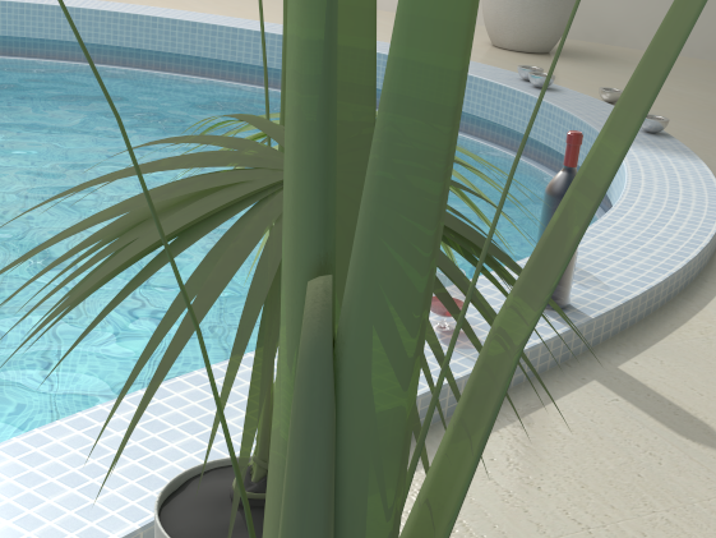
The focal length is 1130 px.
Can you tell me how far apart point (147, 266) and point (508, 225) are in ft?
12.3

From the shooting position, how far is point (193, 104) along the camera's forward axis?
605cm

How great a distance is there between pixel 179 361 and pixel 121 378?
0.18 meters

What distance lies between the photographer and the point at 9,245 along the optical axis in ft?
12.3

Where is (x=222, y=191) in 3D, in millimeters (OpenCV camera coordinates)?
(-106, -61, 894)

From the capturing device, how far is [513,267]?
0.95 meters

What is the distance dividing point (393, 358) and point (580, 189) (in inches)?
3.4

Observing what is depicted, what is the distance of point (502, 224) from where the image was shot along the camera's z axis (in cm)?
456

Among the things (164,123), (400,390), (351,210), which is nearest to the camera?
(400,390)

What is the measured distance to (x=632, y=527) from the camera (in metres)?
2.00

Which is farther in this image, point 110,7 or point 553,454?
point 110,7

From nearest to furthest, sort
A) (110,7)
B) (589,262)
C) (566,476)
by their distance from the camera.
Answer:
(566,476) → (589,262) → (110,7)

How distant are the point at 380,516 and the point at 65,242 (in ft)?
12.1

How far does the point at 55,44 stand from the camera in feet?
22.2

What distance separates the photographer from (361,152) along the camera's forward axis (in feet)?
1.12

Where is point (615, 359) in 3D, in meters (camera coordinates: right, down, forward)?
(0.62, 0.22, 2.70)

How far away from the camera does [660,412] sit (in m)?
2.45

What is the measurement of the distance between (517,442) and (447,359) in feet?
6.47

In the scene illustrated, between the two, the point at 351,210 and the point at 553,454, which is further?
the point at 553,454

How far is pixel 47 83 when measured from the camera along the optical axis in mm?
6141

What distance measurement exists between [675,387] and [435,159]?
245 cm

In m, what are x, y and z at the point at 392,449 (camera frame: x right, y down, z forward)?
(0.01, 0.05, 0.30)

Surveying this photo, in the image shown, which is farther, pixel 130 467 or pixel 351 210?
pixel 130 467
